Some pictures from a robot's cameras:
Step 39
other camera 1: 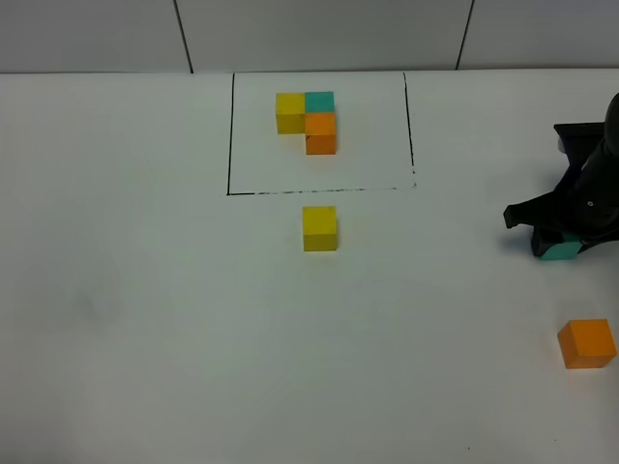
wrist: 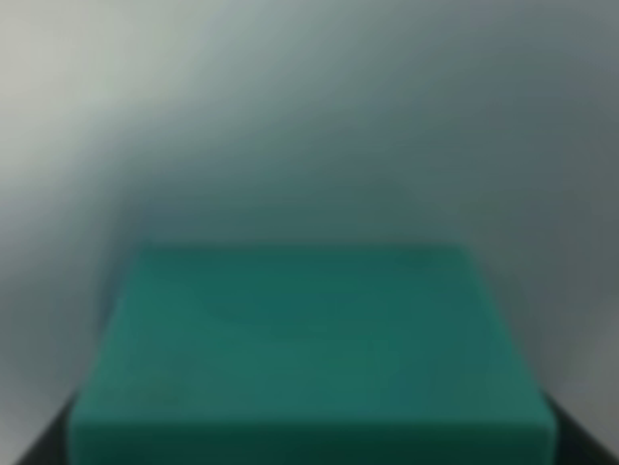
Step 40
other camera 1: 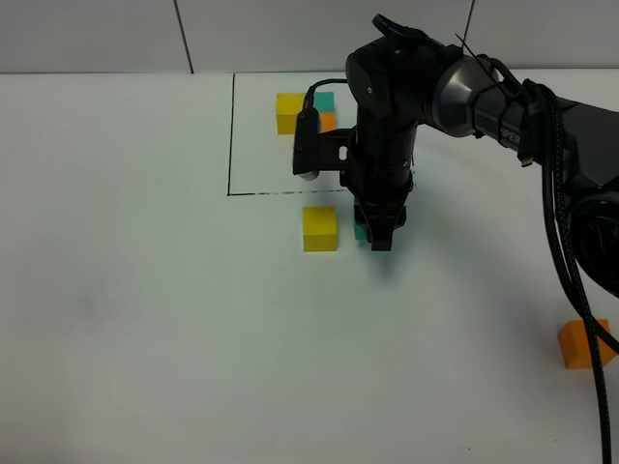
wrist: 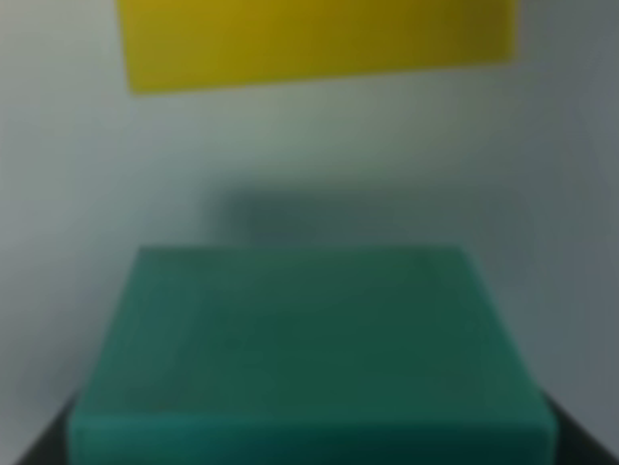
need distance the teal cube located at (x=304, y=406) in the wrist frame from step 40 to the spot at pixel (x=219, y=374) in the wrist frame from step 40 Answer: About 1.1 cm.
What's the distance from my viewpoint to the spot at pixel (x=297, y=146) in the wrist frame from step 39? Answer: About 13.4 cm from the camera.
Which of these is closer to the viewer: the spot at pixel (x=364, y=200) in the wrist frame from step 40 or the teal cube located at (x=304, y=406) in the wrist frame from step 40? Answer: Should be the teal cube located at (x=304, y=406) in the wrist frame from step 40.
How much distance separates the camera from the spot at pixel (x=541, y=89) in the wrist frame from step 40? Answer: About 16.2 cm from the camera.
